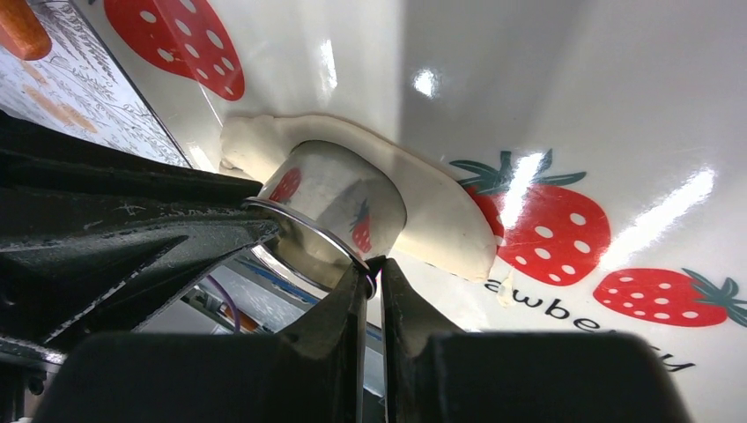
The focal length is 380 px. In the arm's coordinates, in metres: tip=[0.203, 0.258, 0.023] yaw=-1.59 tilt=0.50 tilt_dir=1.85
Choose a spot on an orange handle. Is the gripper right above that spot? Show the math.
Orange handle: pixel (24, 39)
Where the gripper would land: (394, 228)
Offset right in the image: about -0.176 m
Offset up in the image: about 0.039 m
Image right, in the arm's axes = (cos(yaw), sin(yaw)) = (cos(-1.59), sin(-1.59)) = (-0.019, -1.000)
Image up, in the arm's axes = (-sin(yaw), cos(yaw)) = (1.000, -0.019)
Move = offset right * image right + offset up * image up = -0.176 * (-0.019, -1.000) + 0.039 * (1.000, -0.019) = (0.042, 0.175) m
New position = tip + move = (0.203, 0.258) + (0.042, 0.175) = (0.245, 0.433) m
Length of the move = sqrt(0.042^2 + 0.175^2) = 0.180 m
Lined up (within 0.02 m)? 0.180 >= 0.02, so no
